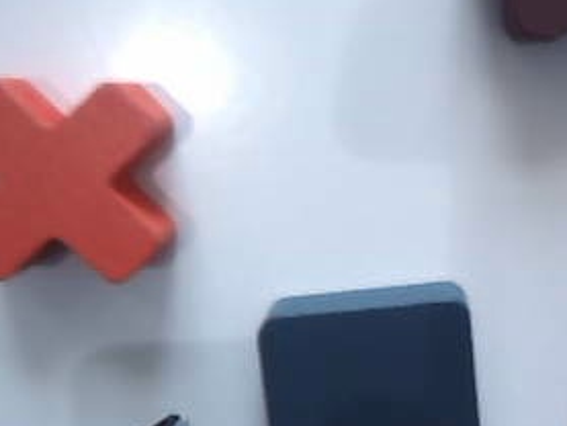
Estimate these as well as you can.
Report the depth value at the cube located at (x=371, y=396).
0.133 meters
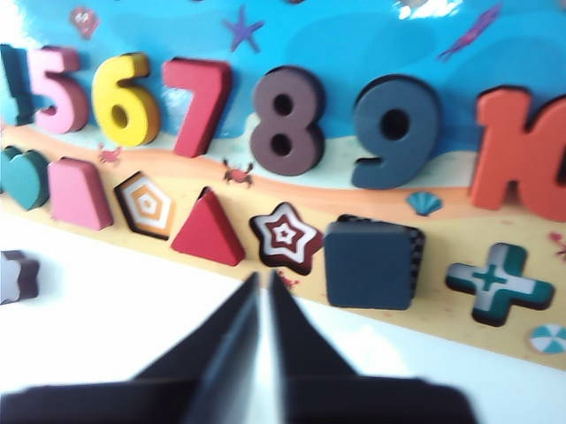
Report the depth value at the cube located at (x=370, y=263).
0.148 meters
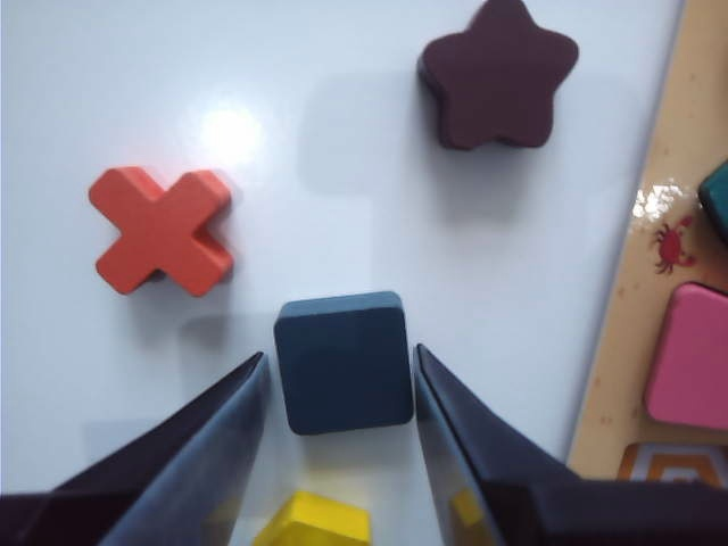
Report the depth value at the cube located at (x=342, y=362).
0.118 meters
